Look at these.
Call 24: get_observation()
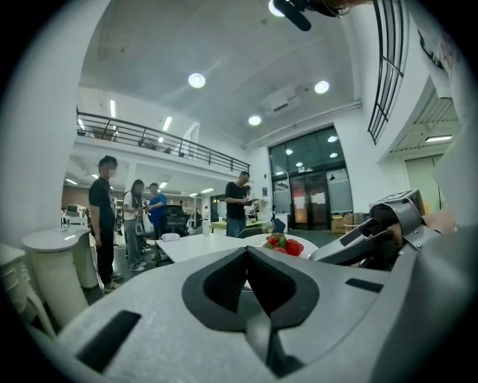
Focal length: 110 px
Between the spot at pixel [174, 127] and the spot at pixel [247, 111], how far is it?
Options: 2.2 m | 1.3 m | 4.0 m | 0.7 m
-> 4.0 m
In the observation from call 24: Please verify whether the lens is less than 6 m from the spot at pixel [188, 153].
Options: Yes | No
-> Yes
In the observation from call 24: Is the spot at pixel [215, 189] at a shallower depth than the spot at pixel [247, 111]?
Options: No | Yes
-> No
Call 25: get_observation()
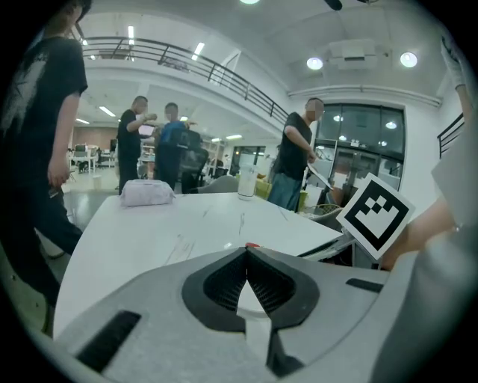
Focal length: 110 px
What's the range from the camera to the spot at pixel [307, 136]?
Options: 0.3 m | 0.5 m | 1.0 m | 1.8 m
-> 1.0 m
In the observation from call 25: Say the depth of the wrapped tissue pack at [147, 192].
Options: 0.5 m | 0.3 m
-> 0.3 m
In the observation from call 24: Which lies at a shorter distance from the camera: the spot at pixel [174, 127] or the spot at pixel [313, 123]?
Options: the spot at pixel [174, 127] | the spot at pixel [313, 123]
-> the spot at pixel [313, 123]
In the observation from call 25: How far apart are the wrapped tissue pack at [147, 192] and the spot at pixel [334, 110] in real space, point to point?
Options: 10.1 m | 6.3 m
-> 6.3 m
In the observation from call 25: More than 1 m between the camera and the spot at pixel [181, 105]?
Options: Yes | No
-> Yes
